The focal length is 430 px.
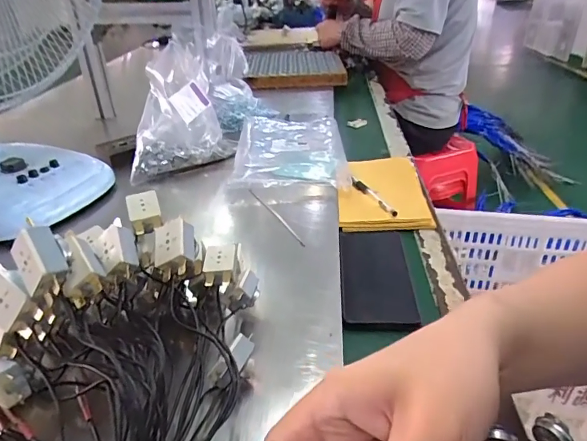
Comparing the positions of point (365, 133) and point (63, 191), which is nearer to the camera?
point (63, 191)

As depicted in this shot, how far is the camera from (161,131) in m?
0.731

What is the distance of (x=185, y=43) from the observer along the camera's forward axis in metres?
0.871

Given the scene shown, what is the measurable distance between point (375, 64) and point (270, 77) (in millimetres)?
396

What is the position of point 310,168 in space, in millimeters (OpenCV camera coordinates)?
(28, -85, 708)

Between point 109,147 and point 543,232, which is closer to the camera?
point 109,147

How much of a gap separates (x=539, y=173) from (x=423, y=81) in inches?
60.99

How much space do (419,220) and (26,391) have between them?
1.564 feet

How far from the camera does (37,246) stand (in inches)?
10.72

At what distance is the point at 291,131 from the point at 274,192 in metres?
0.231

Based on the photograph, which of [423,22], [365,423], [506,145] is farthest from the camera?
[506,145]

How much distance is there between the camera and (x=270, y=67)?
59.28 inches

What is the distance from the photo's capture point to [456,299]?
474 millimetres

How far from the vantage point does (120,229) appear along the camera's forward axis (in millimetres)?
337

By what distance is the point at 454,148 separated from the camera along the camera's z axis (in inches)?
63.33

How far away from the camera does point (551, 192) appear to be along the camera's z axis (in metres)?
2.485

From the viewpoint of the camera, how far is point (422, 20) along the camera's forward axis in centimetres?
125.6

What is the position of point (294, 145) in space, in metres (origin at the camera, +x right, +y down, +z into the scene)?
(0.002, -0.134, 0.774)

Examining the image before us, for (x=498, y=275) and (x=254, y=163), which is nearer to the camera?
(x=254, y=163)

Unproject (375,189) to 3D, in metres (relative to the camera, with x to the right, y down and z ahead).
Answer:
(0.128, -0.048, 0.679)

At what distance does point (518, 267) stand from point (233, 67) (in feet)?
2.529

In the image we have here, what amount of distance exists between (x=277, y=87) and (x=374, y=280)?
0.817m

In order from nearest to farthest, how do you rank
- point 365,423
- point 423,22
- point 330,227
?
1. point 365,423
2. point 330,227
3. point 423,22
